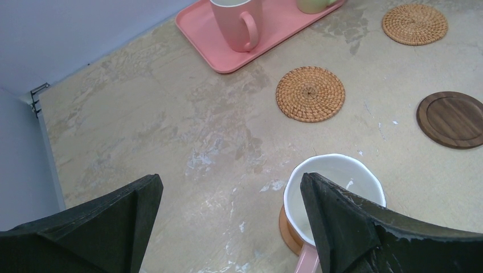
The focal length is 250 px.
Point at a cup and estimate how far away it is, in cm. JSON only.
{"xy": [237, 13], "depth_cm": 36.9}
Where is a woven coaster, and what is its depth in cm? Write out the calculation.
Location: (311, 92)
Opposite edges: (276, 94), (344, 94)
Span in pixels = 344 - 276 = 68 px
True span ~ 10.5 cm
Depth = focal length * true span / span in pixels = 250 * 10.5 / 68 = 38.6 cm
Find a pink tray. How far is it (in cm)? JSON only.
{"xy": [286, 20], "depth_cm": 47.5}
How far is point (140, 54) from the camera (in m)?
0.51
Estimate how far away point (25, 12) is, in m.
0.43
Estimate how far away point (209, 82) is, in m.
0.44
